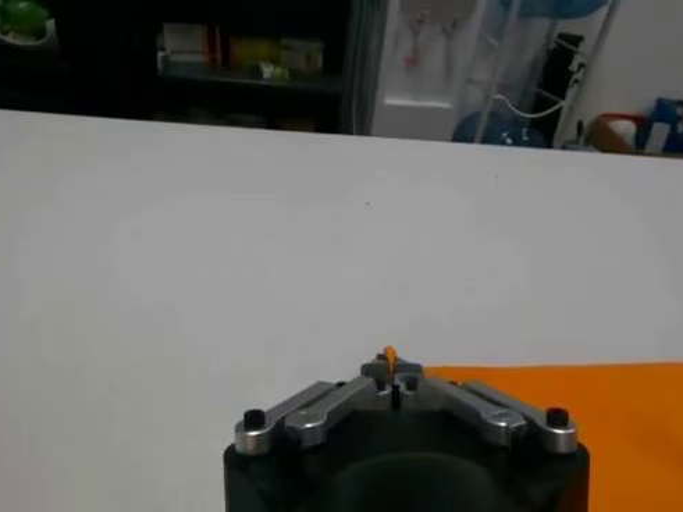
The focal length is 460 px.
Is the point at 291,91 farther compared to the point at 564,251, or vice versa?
the point at 291,91

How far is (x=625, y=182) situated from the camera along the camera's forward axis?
422 mm

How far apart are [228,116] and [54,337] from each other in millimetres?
1628

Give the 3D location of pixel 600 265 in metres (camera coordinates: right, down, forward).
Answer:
(0.184, 0.006, 0.312)

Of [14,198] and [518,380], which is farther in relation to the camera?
[14,198]

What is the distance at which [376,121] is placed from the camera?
1499mm

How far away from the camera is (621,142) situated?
180.7 centimetres

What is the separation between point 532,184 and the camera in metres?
0.396

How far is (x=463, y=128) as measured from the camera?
1724 mm

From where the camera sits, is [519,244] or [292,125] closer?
[519,244]

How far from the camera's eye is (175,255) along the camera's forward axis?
27.8 centimetres

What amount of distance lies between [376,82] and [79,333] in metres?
1.353

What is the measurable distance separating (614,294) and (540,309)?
0.061 metres

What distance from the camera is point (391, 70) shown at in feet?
4.644

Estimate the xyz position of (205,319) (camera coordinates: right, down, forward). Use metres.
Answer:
(-0.070, 0.033, 0.241)

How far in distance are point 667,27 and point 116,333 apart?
2.338 m

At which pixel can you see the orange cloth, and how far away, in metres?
(644, 416), 0.213 metres

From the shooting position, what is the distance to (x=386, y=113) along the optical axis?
1.485 m
